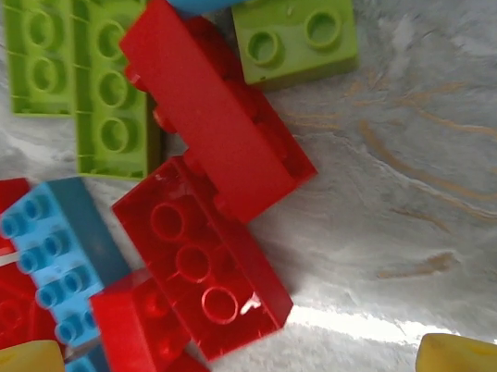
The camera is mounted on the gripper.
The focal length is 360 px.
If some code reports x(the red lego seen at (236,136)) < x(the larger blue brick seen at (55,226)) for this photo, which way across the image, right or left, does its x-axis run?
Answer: left
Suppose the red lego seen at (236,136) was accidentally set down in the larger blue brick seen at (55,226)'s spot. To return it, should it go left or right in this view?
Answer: right
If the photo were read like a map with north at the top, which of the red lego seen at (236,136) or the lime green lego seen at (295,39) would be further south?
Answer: the red lego
